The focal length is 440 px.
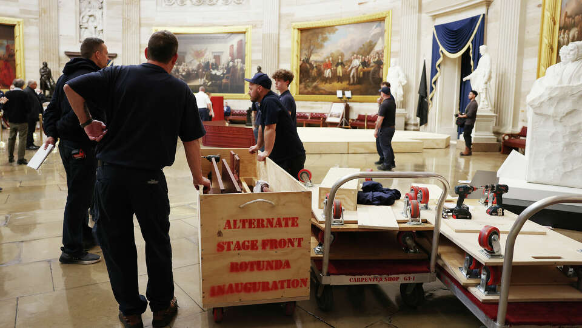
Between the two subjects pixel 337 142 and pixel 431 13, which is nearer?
pixel 337 142

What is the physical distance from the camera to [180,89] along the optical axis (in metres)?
2.63

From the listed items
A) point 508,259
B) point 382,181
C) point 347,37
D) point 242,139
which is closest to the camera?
point 508,259

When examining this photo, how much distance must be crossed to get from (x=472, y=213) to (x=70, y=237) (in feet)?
11.5

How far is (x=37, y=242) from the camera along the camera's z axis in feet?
14.6

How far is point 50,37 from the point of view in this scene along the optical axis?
21.2 meters

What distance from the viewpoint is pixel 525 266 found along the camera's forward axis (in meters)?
3.12

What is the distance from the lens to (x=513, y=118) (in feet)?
42.4

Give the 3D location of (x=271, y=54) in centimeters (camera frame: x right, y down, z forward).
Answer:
(-93, -528, 2127)

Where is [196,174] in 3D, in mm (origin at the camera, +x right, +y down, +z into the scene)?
(-612, 65, 2830)

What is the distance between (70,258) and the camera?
390 centimetres

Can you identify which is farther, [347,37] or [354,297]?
[347,37]

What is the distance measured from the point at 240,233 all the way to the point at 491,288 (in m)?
1.56

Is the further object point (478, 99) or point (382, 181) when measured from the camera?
point (478, 99)

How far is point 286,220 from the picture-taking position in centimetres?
278

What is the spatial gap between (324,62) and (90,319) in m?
18.3

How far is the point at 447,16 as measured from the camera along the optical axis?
15719mm

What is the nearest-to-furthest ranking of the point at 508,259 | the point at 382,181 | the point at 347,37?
the point at 508,259
the point at 382,181
the point at 347,37

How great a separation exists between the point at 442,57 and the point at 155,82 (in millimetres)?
15172

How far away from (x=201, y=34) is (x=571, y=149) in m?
19.8

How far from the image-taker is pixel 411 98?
17.2 metres

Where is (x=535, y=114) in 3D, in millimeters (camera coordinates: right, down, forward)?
(3166, -641, 5691)

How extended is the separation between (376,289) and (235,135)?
8727mm
